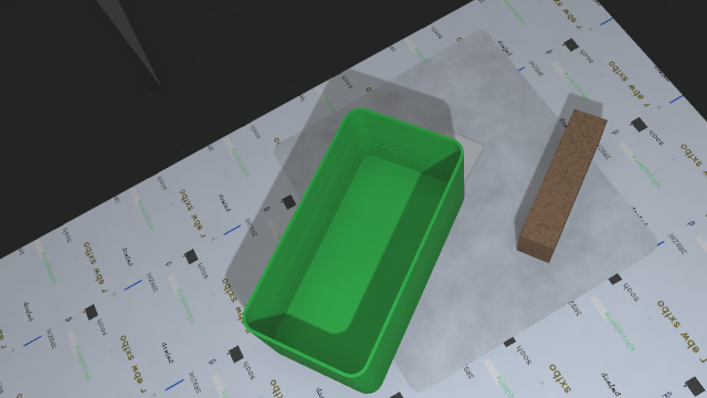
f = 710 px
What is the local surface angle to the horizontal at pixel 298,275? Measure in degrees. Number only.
88

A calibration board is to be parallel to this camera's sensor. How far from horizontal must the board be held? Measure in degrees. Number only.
24

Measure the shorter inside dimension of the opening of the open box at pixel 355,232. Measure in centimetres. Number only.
17

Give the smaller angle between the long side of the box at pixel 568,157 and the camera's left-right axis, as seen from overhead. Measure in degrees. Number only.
63

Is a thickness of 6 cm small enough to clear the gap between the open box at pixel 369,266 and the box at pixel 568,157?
Yep

